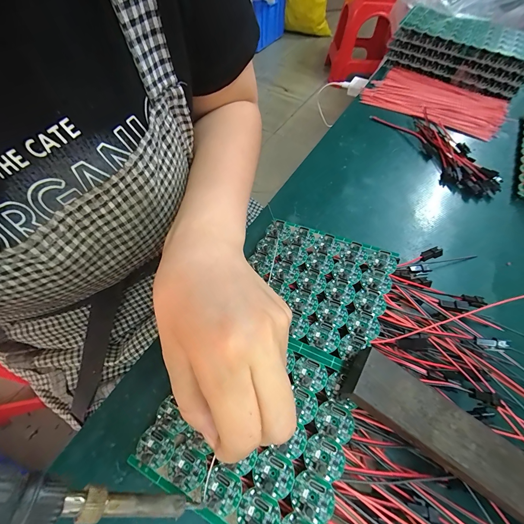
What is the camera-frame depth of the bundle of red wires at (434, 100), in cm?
40.1
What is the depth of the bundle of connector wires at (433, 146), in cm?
33.7
